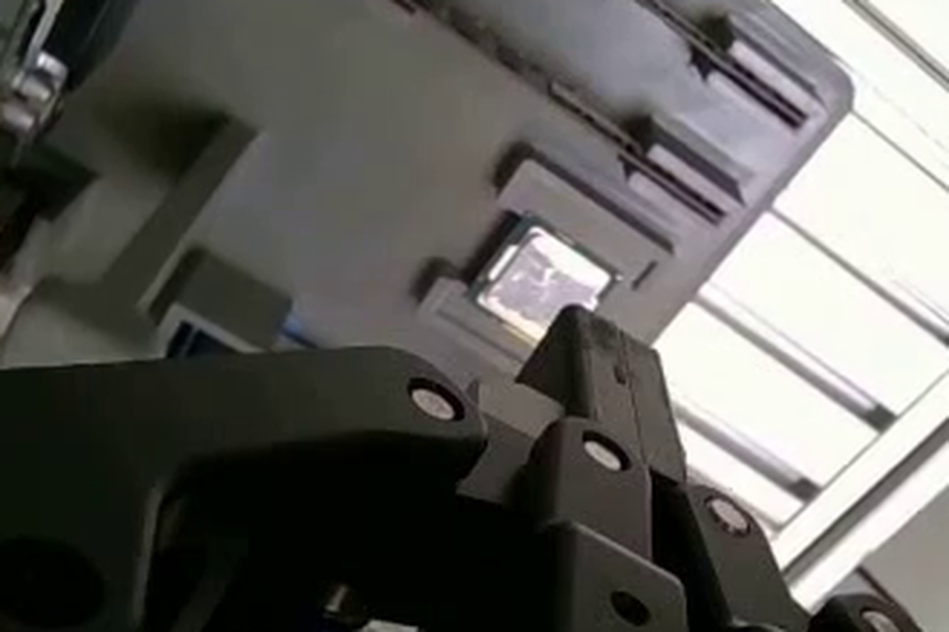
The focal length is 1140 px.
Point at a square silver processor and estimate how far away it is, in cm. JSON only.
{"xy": [537, 275], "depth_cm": 35.8}
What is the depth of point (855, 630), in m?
0.112
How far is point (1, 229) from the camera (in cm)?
31.5
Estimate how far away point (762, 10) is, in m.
0.327
